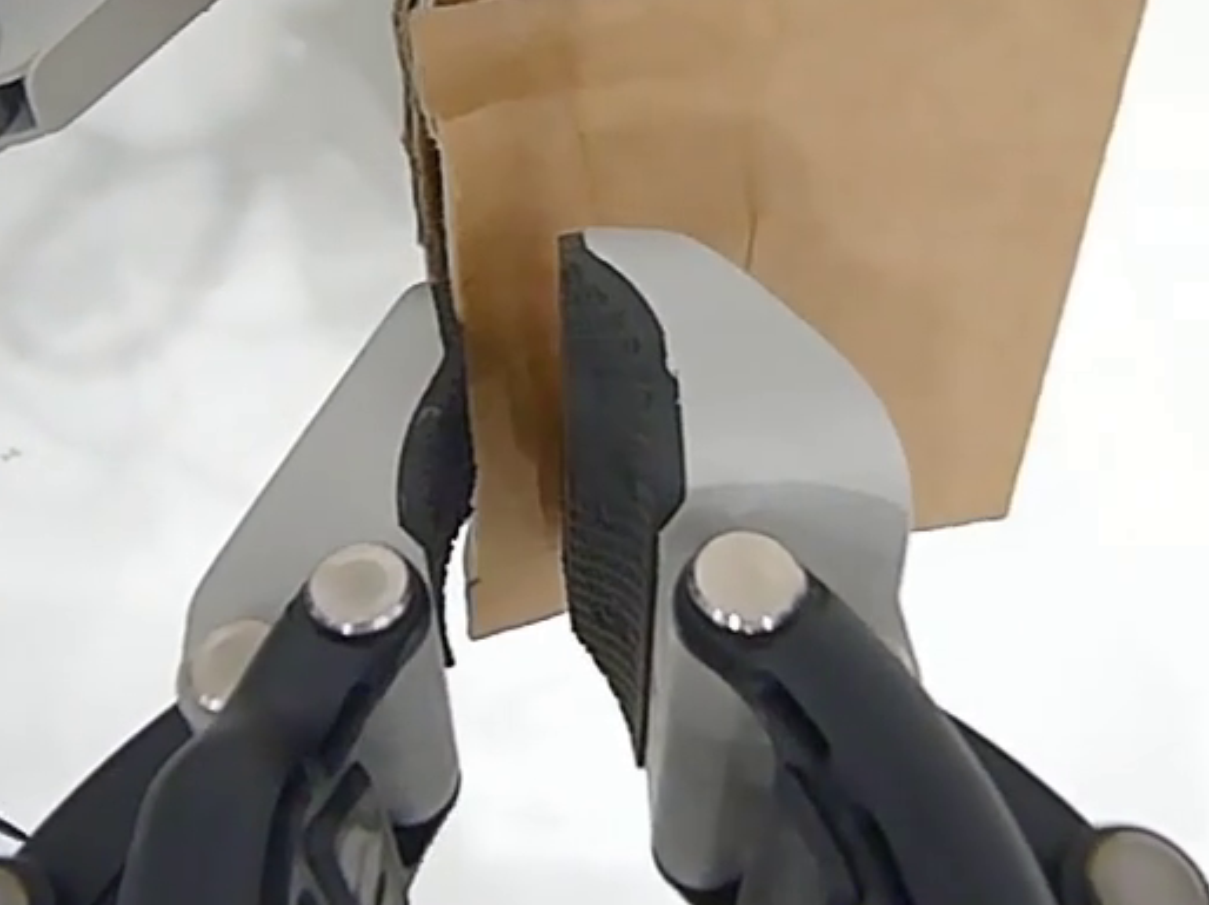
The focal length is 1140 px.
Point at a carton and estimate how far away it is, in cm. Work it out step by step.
Position in the image: (822, 125)
Endpoints: (419, 222), (1087, 222)
Span in the image = 1087 - 419 = 668 px
True span ≈ 7.9 cm
Distance = focal length × true span / span in the image = 1140 × 7.9 / 668 = 13.5 cm
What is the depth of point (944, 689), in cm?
30.5
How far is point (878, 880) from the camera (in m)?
0.070
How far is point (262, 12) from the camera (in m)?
0.211
